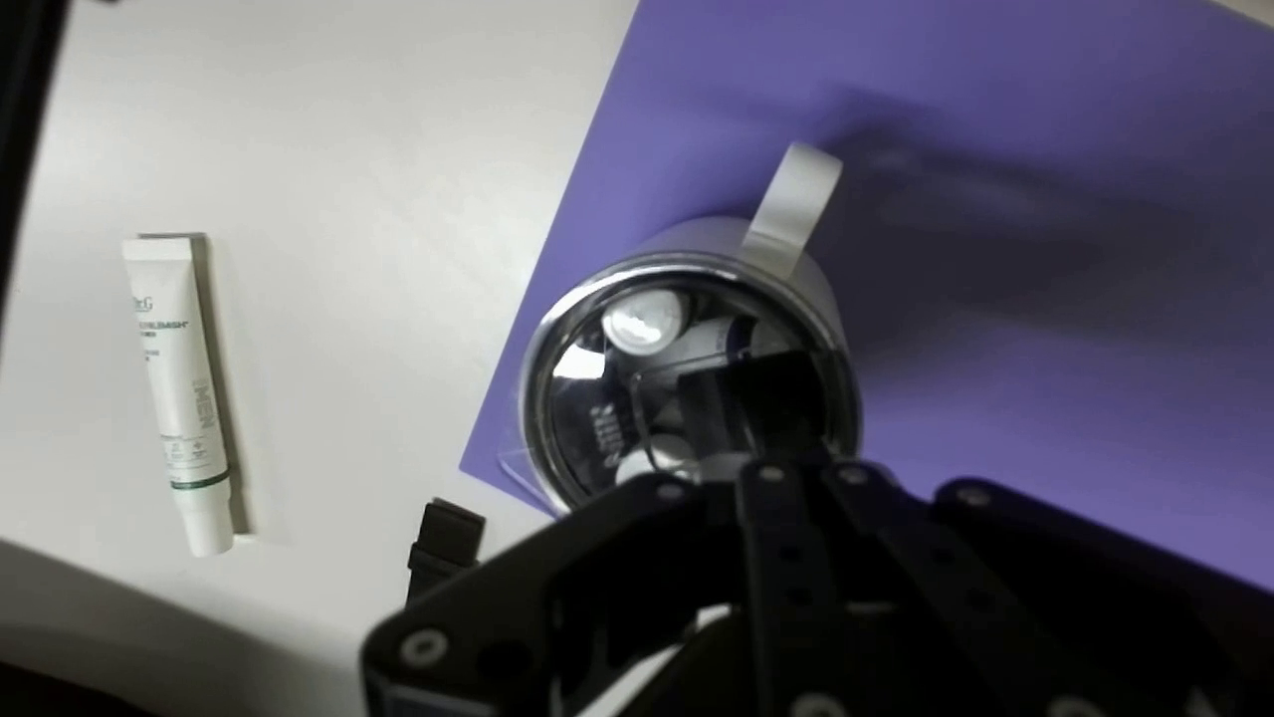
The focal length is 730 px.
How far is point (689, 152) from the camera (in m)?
0.258
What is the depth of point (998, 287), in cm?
24.9
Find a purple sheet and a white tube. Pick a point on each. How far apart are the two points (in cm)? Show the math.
Purple sheet: at (1041, 247), depth ≈ 24.3 cm
White tube: at (156, 257), depth ≈ 30.7 cm
Difference across the image ≈ 33.7 cm
Depth difference = 30.7 - 24.3 = 6.4 cm
Distance = √(difference across the image² + depth difference²) = √(33.7² + 6.4²) = 34.3 cm
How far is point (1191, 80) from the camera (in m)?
0.222
